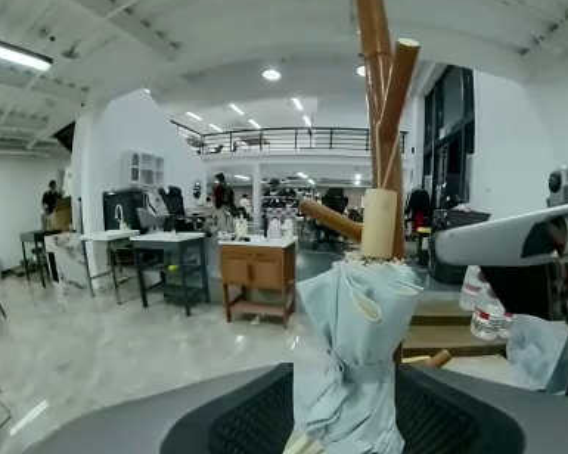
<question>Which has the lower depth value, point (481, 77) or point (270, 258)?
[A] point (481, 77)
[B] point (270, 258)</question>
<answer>B</answer>
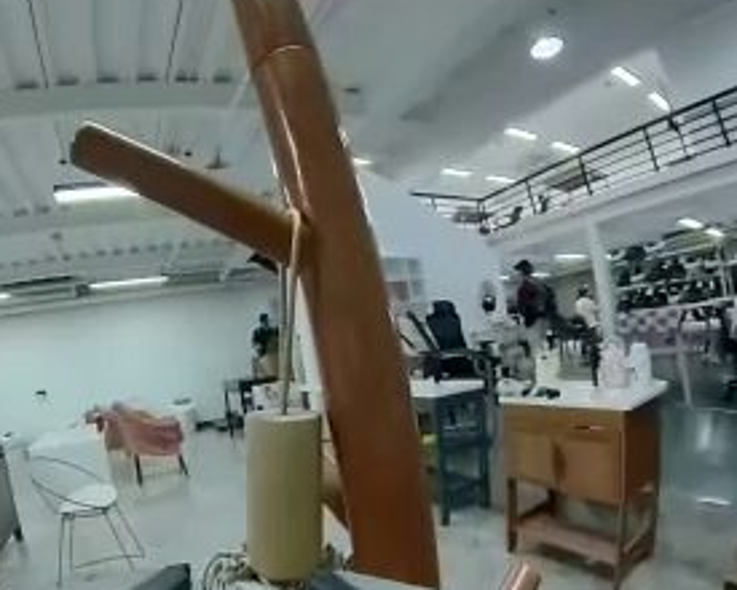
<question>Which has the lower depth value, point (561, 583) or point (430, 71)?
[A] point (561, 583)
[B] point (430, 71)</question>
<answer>A</answer>
